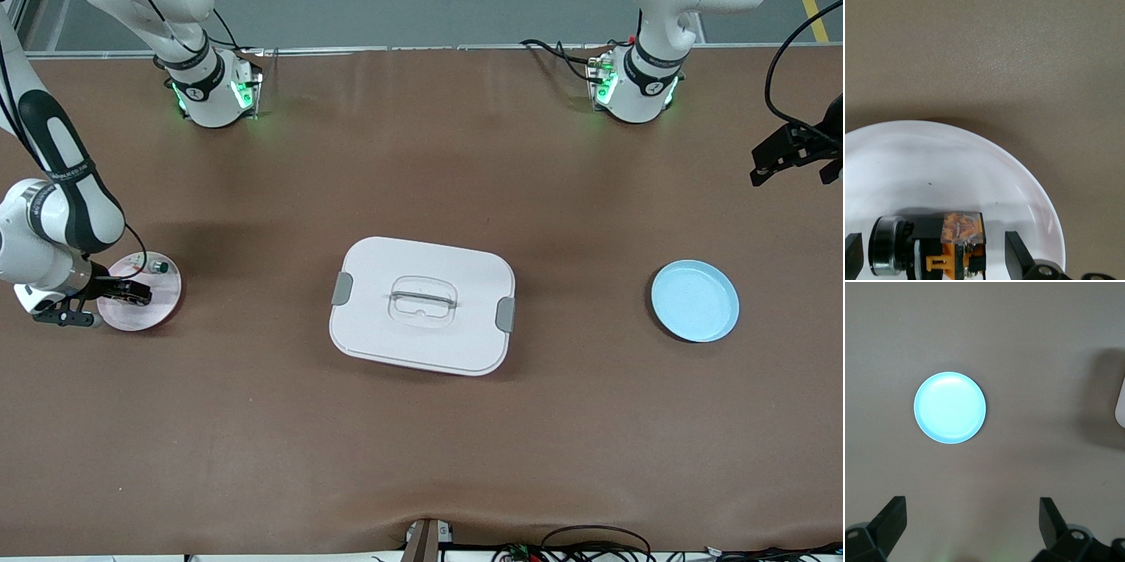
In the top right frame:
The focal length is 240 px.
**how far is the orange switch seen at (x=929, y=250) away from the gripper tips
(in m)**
0.031 meters

